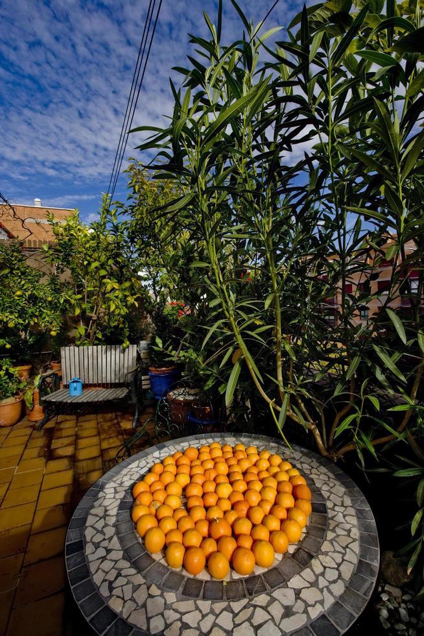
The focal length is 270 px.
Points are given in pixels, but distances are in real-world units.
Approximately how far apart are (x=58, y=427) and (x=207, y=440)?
7.79 feet

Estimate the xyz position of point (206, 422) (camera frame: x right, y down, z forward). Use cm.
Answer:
(-4, 81, 212)

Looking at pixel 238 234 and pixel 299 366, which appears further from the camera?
pixel 299 366

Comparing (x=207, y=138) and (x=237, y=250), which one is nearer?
(x=207, y=138)

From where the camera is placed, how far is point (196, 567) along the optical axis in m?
0.71

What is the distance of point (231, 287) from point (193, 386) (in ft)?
3.99

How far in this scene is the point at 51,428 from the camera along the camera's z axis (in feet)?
9.63

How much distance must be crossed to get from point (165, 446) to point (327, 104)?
61.1 inches

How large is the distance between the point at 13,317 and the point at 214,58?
115 inches

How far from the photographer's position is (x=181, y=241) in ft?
8.81

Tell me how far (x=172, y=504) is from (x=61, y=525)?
50.2 inches

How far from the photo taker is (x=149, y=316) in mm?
4188

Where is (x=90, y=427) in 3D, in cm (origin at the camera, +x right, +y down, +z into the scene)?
(-132, 119, 297)

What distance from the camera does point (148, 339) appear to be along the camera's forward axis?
4148mm

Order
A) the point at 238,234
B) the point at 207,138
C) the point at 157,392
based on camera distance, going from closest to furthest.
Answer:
1. the point at 207,138
2. the point at 238,234
3. the point at 157,392

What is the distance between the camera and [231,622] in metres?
0.59

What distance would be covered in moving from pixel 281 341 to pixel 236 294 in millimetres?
596

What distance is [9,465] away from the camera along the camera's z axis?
2.30 meters

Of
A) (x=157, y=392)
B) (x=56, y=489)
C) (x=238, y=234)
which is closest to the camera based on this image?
(x=238, y=234)

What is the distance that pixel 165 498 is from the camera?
0.95m

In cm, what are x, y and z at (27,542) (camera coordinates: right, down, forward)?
(-108, 131, 159)

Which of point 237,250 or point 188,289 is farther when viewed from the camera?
point 188,289

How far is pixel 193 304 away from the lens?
94.2 inches
